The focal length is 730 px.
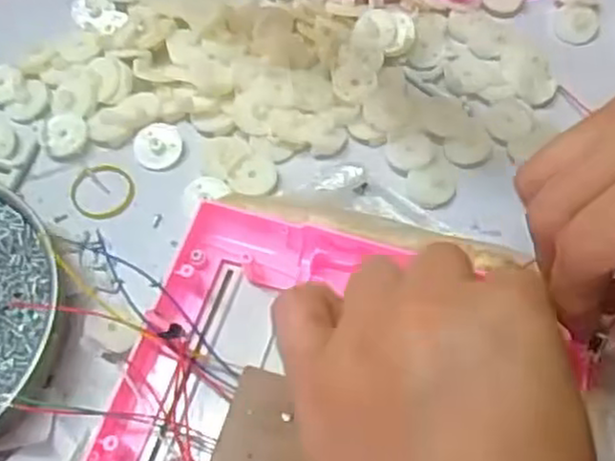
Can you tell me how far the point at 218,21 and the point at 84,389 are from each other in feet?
0.644

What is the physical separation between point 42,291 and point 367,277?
0.504 feet

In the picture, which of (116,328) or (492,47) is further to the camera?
(492,47)

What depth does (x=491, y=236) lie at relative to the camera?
335mm

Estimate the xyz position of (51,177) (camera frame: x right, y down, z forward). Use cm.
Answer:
(-12.4, -2.6, 36.2)

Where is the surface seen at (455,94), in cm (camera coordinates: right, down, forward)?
(7.6, -6.9, 36.8)

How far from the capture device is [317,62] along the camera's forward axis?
0.381 meters

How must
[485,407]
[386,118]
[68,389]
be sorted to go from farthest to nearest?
1. [386,118]
2. [68,389]
3. [485,407]

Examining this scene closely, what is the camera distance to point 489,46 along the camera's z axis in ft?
1.252

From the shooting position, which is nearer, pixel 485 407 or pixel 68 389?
pixel 485 407

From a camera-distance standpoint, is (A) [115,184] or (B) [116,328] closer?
(B) [116,328]

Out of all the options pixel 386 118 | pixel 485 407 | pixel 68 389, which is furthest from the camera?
pixel 386 118

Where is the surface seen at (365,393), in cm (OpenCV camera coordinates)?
(1.6, 4.4, 19.8)

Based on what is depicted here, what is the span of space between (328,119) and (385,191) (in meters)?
0.047

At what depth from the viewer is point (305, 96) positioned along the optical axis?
0.361m

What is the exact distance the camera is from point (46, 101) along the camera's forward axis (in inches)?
14.94

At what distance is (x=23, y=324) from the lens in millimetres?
315

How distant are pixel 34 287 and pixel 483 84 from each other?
23.4 cm

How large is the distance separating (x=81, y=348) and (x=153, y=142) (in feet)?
0.345

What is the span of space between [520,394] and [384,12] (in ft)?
0.809

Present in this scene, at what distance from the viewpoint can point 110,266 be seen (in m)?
0.338

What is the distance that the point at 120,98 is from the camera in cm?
37.3

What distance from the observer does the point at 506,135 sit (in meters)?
0.355
